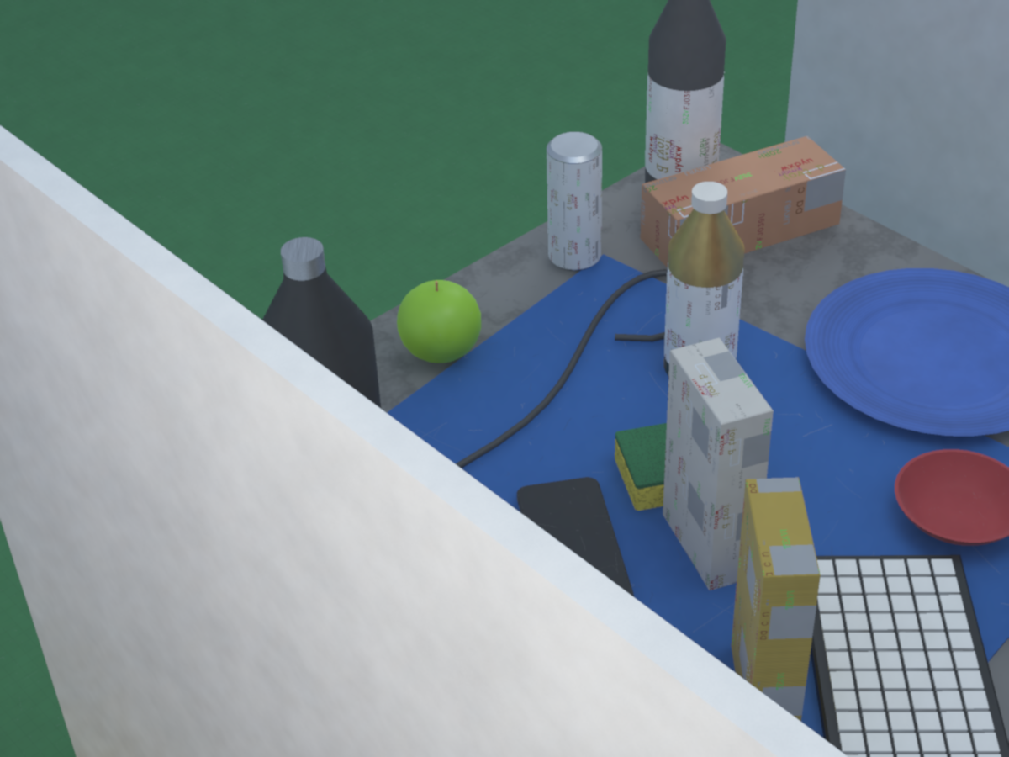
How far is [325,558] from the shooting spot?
91.8 centimetres

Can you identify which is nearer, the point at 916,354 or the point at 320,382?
the point at 320,382

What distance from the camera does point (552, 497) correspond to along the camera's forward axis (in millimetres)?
1410

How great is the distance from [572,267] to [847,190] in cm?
46.9

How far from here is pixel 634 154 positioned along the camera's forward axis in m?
3.27

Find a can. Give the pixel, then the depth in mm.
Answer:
(574, 200), 1606 mm

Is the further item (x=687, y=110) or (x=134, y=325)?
(x=687, y=110)

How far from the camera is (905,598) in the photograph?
1.30m

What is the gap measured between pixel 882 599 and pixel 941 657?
0.224 feet

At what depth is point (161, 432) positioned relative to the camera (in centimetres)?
102.3

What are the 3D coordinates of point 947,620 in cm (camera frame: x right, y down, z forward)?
(34.0, 18.6, 128.2)

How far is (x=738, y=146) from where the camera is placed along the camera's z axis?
327.6 centimetres

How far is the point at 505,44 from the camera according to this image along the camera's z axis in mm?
3613

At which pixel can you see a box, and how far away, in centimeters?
[775, 592], 111.3 centimeters

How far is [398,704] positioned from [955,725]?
1.557 ft

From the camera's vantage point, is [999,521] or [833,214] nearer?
[999,521]

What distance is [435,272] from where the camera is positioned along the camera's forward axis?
9.819 feet

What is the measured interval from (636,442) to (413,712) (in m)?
0.54

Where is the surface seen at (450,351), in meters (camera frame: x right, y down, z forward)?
(-0.050, -0.025, 1.527)
